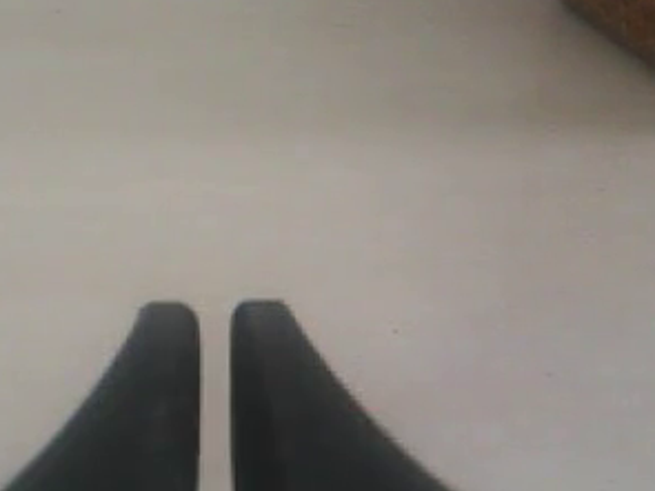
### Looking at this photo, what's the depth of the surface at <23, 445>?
~359 millimetres

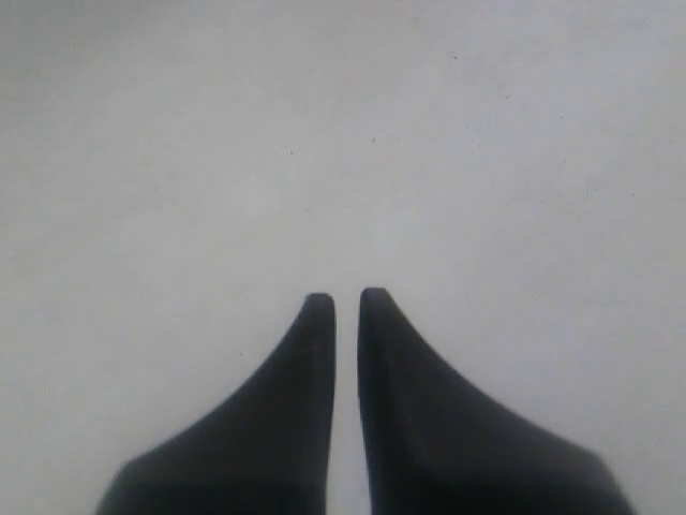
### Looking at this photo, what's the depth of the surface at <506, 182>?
~327 millimetres

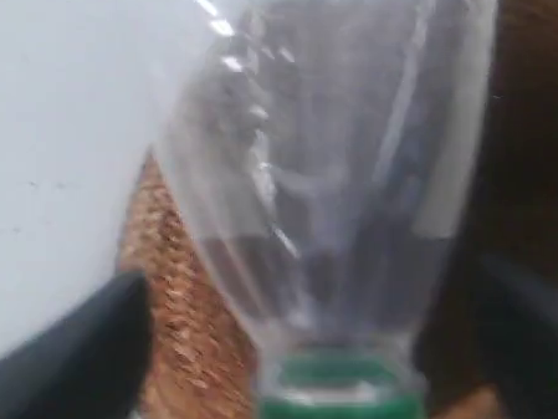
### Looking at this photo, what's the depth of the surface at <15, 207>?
~289 millimetres

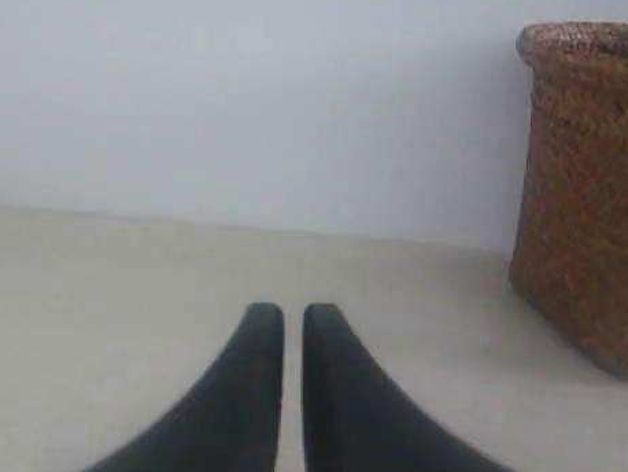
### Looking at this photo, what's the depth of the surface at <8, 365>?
~483 millimetres

